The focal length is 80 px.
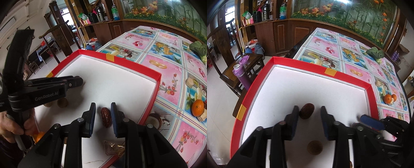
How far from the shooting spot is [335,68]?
0.23 metres

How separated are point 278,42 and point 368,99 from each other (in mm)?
1456

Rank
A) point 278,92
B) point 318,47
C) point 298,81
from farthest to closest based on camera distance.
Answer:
point 318,47, point 298,81, point 278,92

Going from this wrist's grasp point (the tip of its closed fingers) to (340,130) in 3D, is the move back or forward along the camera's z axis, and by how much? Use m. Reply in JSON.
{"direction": "back", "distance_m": 0.066}

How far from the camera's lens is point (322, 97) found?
15.3cm

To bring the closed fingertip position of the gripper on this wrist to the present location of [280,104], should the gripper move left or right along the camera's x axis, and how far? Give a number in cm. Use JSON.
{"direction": "left", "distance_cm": 5.0}

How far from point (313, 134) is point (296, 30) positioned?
4.491ft

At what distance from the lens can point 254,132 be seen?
0.06 m

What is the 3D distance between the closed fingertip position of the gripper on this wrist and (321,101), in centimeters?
2.9

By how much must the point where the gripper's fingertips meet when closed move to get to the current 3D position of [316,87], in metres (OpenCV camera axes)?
(0.014, -0.035, 0.033)

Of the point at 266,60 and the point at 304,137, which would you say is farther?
the point at 266,60

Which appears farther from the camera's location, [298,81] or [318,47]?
[318,47]

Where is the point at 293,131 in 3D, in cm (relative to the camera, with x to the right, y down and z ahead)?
(-1.7, 4.6, 7.2)

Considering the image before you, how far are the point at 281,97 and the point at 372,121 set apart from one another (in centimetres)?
17.4

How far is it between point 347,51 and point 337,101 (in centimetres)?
28.9

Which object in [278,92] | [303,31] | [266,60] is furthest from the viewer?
[266,60]

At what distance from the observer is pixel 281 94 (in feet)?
0.46

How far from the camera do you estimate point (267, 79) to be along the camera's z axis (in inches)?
5.91

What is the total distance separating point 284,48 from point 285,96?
1.47 meters

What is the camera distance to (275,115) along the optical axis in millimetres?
116

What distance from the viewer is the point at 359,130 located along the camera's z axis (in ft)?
0.20

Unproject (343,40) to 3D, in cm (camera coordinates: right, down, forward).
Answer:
(20.9, -28.8, 39.8)

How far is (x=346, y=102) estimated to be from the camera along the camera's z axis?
0.16 metres

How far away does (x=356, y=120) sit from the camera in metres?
0.14

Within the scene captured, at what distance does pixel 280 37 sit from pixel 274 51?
29.1 centimetres

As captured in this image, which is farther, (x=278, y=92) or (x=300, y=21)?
(x=300, y=21)

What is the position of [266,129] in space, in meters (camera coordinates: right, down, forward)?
(-0.047, 0.045, 0.069)
